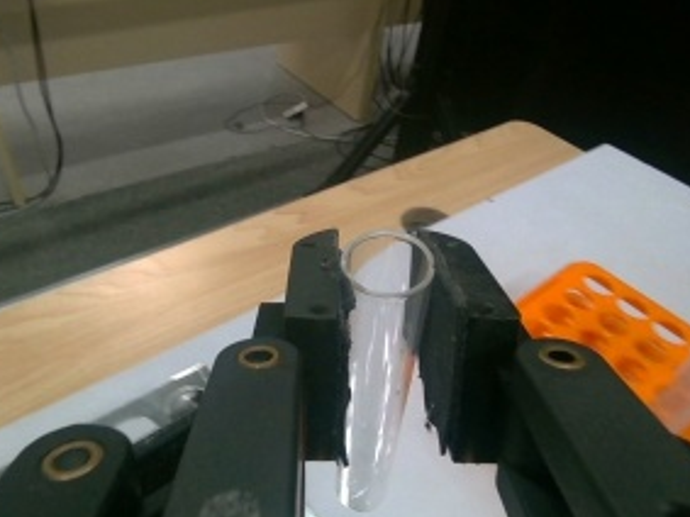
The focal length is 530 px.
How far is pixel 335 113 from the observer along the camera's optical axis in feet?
6.51

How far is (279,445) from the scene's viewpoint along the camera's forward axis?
0.06m

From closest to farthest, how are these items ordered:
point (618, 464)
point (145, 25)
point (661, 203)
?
point (618, 464)
point (661, 203)
point (145, 25)

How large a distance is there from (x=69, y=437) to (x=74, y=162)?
174.3 cm

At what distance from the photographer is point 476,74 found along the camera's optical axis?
1455mm

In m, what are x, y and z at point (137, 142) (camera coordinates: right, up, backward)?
(-0.674, 0.376, -1.696)

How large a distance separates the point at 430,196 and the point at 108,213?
1184mm

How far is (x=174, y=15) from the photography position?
1354mm

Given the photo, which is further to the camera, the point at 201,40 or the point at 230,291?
the point at 201,40

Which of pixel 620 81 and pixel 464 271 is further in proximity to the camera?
pixel 620 81

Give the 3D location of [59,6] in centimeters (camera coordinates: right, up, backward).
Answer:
(-64.9, 57.4, -117.9)

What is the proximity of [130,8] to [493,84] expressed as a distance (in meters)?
0.94

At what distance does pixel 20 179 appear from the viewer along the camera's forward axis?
1474mm

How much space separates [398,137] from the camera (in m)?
1.61

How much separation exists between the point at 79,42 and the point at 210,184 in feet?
1.65

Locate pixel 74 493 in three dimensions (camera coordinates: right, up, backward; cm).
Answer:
(-2.8, -2.4, -5.3)

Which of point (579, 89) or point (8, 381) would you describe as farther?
point (579, 89)

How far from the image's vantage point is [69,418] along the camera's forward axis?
0.872ft

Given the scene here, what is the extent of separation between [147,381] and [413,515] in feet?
0.52

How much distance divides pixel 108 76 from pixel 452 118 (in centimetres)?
134.5

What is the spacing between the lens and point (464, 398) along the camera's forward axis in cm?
8.3

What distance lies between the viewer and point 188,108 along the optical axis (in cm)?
190.2

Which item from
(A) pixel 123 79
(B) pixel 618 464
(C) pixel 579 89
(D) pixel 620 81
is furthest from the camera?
(A) pixel 123 79
